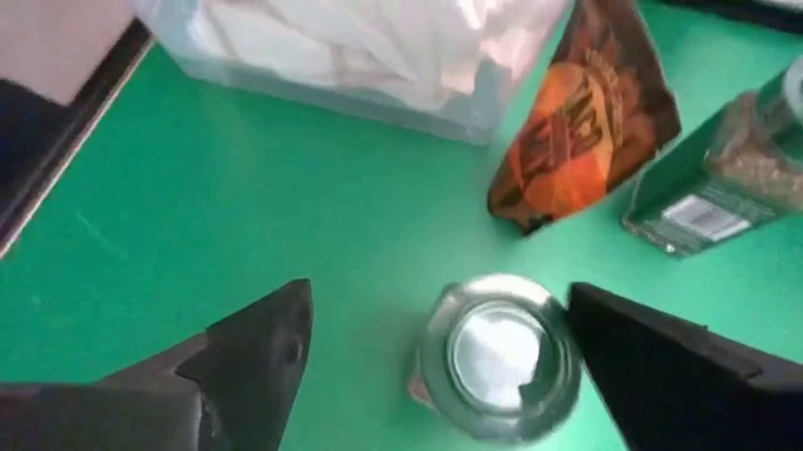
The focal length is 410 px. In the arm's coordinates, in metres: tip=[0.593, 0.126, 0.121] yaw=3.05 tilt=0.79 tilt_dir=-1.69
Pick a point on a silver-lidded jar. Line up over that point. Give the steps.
Silver-lidded jar: pixel (501, 357)
Going straight down, the gripper lands at: (444, 298)
Gap right in the picture ≈ 0.014 m
Gap up in the picture ≈ -0.016 m
Picture right, in the arm's axes = (cos(yaw), sin(yaw)) = (cos(3.05), sin(3.05)) = (-0.996, 0.091)
Picture up, in the arm's axes = (-sin(yaw), cos(yaw)) = (-0.091, -0.996)
Move = gap right × picture right + gap up × picture up = 0.014 × (-0.996, 0.091) + (-0.016) × (-0.091, -0.996) = (-0.012, 0.017) m
New position = tip + move = (0.593, 0.126) + (-0.012, 0.017) = (0.581, 0.143) m
Distance to move = √((-0.012)² + 0.017²) = 0.021 m
Lined up to begin with (within 0.02 m)? 0.021 ≥ 0.02, so no
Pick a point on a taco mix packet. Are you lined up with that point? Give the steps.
Taco mix packet: pixel (580, 119)
Going straight down, the gripper lands at: (444, 298)
Gap right in the picture ≈ 0.060 m
Gap up in the picture ≈ 0.080 m
Picture right, in the arm's axes = (cos(yaw), sin(yaw)) = (cos(3.05), sin(3.05)) = (-0.996, 0.091)
Picture up, in the arm's axes = (-sin(yaw), cos(yaw)) = (-0.091, -0.996)
Move = gap right × picture right + gap up × picture up = 0.060 × (-0.996, 0.091) + 0.080 × (-0.091, -0.996) = (-0.067, -0.074) m
New position = tip + move = (0.593, 0.126) + (-0.067, -0.074) = (0.526, 0.052) m
Distance to move = √((-0.067)² + (-0.074)²) = 0.100 m
Lined up (within 0.02 m)? 0.100 ≥ 0.02, so no
